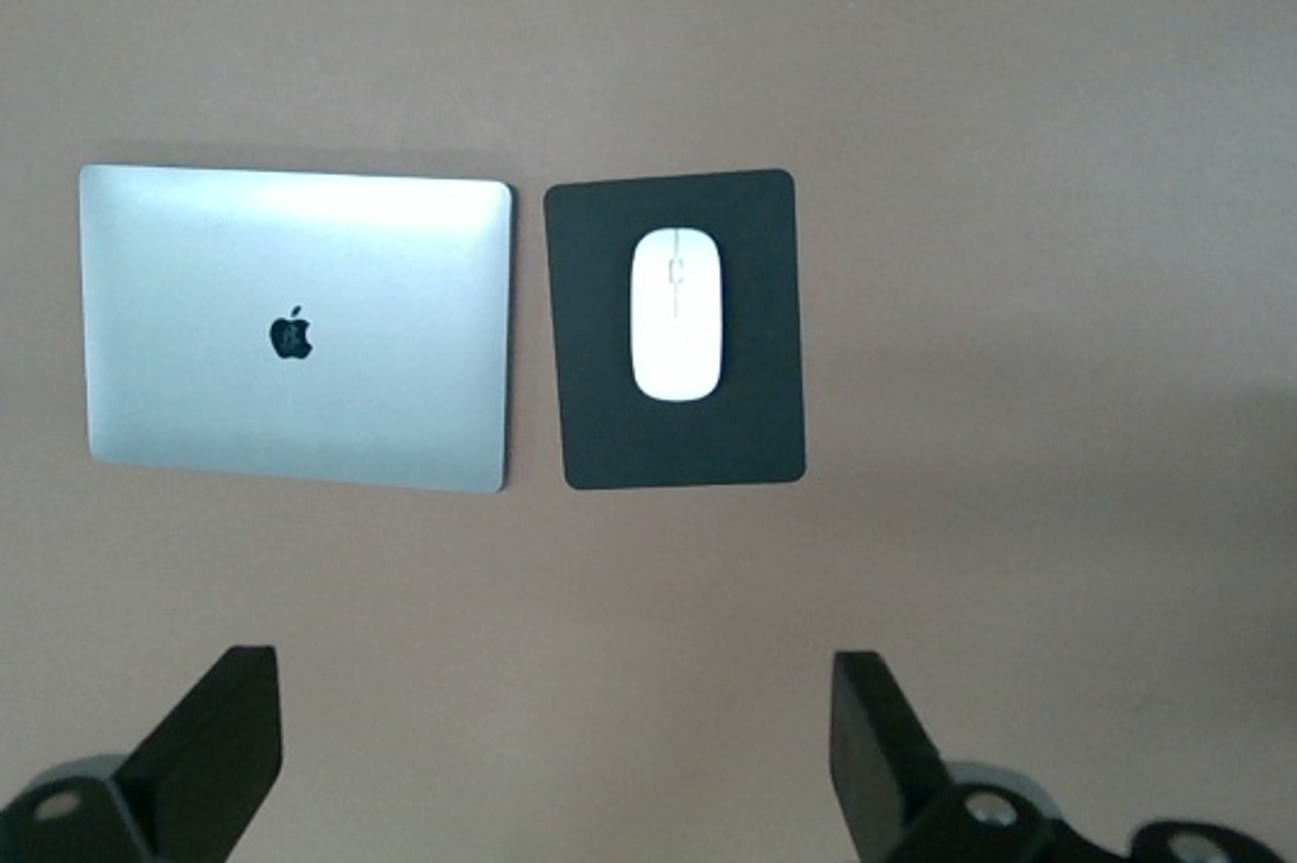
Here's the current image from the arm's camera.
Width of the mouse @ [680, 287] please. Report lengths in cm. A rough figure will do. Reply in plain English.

The real width of the mouse @ [680, 287] is roughly 6 centimeters.

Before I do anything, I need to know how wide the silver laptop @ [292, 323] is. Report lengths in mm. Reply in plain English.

The silver laptop @ [292, 323] has a width of 211 millimeters.

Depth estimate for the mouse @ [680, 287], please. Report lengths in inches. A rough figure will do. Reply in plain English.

The mouse @ [680, 287] lies at roughly 24 inches from the camera.

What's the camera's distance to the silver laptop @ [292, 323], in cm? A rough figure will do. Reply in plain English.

The estimated depth of the silver laptop @ [292, 323] from the camera is 64 centimeters.

